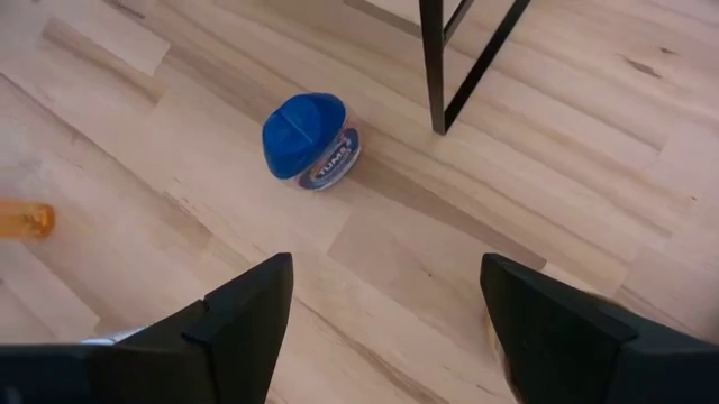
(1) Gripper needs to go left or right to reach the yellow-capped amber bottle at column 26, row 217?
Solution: left
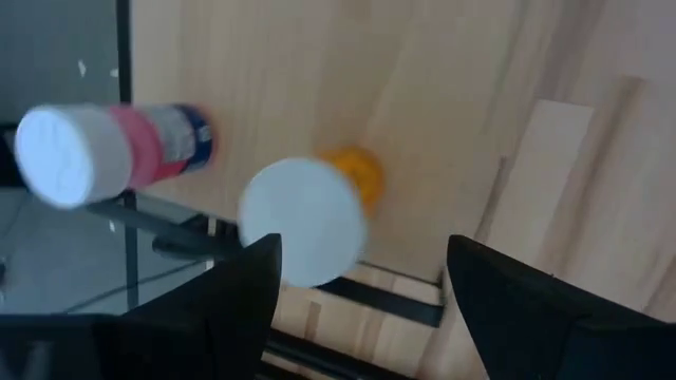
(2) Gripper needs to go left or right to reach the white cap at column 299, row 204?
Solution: left
